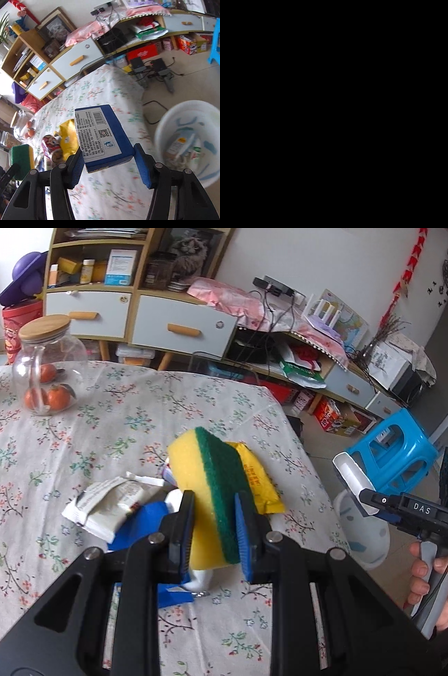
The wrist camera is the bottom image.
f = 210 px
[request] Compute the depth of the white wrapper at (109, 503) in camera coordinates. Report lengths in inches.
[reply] About 7.1 in.
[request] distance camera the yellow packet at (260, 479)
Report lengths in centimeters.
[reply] About 28.7 cm.
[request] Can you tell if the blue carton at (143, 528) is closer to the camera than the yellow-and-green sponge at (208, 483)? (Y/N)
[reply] N.
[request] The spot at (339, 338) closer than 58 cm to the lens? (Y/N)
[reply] N.
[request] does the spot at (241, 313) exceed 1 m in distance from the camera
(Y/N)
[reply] N.
